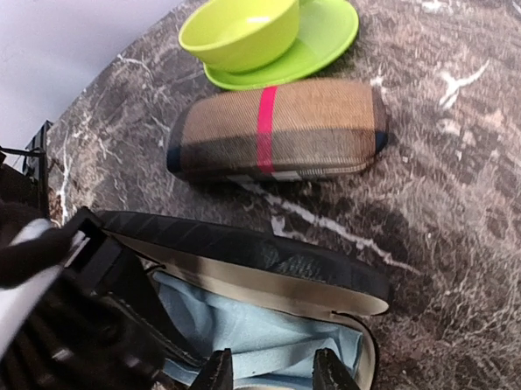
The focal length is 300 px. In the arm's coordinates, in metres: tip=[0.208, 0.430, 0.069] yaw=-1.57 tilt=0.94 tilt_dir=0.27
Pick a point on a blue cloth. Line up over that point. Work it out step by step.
Blue cloth: at (254, 337)
Where the gripper would land: (310, 356)
Error right in the image ~ -0.031 m
Error up in the image ~ 0.011 m
Image right, in the arm's axes = (cos(yaw), sin(yaw)) = (cos(-1.57), sin(-1.57)) = (0.001, -1.000)
Image up, in the arm's axes = (-sin(yaw), cos(yaw)) = (1.000, 0.001)
Move = error right * image right + error up * image up = -0.031 * (0.001, -1.000) + 0.011 * (1.000, 0.001) = (0.011, 0.031) m
New position = tip + move = (0.208, 0.430) + (0.011, 0.031) = (0.219, 0.461) m
Length of the move = sqrt(0.011**2 + 0.031**2) = 0.033 m
Lined up before the move (within 0.02 m)? 0.033 >= 0.02, so no
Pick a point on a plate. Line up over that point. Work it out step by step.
Plate: at (327, 35)
Where the gripper would land: (310, 356)
Error right in the image ~ 0.034 m
Error up in the image ~ 0.246 m
Image right, in the arm's axes = (cos(yaw), sin(yaw)) = (cos(-1.57), sin(-1.57)) = (0.001, -1.000)
Image up, in the arm's axes = (-sin(yaw), cos(yaw)) = (1.000, 0.001)
Move = error right * image right + error up * image up = 0.034 * (0.001, -1.000) + 0.246 * (1.000, 0.001) = (0.246, -0.034) m
New position = tip + move = (0.208, 0.430) + (0.246, -0.034) = (0.454, 0.396) m
Length of the move = sqrt(0.246**2 + (-0.034)**2) = 0.248 m
Lined up before the move (within 0.02 m)? 0.248 >= 0.02, so no
